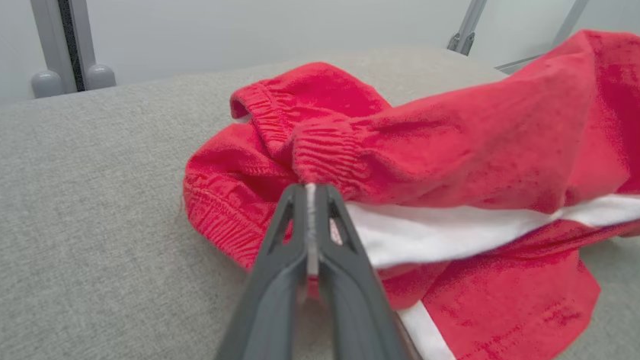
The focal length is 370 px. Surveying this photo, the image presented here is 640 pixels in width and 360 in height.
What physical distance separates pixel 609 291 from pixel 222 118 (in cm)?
27.7

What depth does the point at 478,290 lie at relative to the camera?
17.6 centimetres

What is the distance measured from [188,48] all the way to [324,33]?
29.9cm

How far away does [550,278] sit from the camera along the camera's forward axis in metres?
0.188

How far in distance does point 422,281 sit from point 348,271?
0.098 m

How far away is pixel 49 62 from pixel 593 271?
663 mm

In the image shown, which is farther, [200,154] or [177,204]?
[177,204]

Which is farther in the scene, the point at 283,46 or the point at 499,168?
the point at 283,46

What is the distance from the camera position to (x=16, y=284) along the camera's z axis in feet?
0.501

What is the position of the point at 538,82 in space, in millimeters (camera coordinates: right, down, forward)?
(85, -38, 143)

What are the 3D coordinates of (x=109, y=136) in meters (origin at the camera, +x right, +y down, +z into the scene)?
(-0.138, -0.029, 0.243)

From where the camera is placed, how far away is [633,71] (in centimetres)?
19.4

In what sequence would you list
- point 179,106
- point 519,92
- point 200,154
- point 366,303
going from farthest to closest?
point 179,106
point 200,154
point 519,92
point 366,303

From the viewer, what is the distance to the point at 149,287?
0.163 m

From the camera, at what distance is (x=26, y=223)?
0.177 metres

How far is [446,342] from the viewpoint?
0.158m

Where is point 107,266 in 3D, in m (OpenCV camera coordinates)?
(-0.095, 0.039, 0.167)

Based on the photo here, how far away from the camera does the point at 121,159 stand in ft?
0.742

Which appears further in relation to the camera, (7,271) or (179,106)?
(179,106)

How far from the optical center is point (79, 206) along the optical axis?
0.626 feet

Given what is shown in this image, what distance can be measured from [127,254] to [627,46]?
0.278m

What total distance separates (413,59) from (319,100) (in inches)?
11.87

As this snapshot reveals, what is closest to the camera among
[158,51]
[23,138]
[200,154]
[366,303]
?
[366,303]
